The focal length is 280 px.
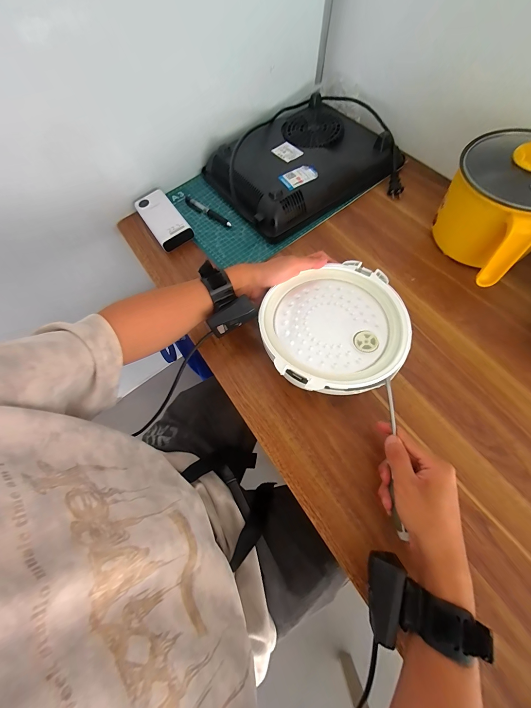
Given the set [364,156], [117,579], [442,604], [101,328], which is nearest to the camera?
[117,579]

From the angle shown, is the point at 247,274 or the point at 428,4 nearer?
the point at 247,274

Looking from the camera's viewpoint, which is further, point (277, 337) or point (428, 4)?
point (428, 4)

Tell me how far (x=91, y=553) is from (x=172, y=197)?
648 millimetres

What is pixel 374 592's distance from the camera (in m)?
0.280

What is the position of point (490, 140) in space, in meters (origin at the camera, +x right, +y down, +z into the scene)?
(0.329, -0.312, 0.416)

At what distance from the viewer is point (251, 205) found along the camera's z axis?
56.9cm

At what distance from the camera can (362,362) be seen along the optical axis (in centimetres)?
37.6

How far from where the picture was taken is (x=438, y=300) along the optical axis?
0.467 metres

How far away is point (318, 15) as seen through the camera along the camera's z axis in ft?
1.814

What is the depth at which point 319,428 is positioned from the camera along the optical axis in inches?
15.49

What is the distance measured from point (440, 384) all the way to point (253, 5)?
641 millimetres

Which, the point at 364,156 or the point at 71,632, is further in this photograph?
the point at 364,156

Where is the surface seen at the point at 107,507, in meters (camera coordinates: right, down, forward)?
(-0.143, 0.139, 0.257)

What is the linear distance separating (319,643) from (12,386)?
1.091 m

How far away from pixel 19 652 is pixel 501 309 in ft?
2.076

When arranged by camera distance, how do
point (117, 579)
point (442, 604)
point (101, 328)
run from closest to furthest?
point (117, 579), point (442, 604), point (101, 328)

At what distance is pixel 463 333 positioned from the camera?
1.446 ft

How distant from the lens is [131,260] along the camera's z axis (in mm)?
719

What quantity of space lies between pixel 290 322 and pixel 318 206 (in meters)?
0.278

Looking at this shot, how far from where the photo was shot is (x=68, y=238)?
63.4cm

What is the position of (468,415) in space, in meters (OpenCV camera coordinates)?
(0.276, 0.084, 0.387)

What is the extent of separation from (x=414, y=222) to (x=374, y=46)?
1.598 ft
